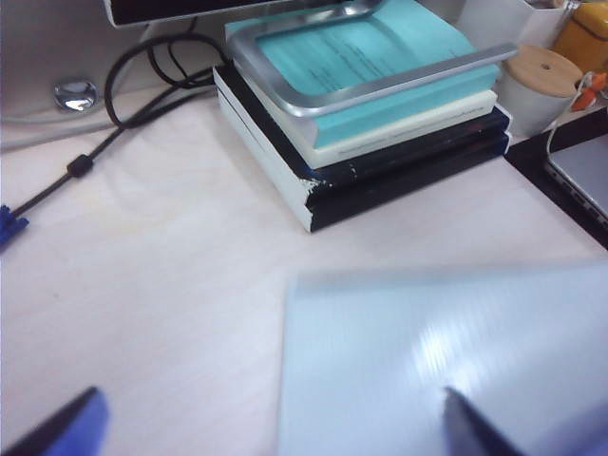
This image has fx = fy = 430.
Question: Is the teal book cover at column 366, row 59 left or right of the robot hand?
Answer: I'd say right.

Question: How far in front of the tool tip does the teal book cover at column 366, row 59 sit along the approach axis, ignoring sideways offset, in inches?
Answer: Estimated 16.5 in.

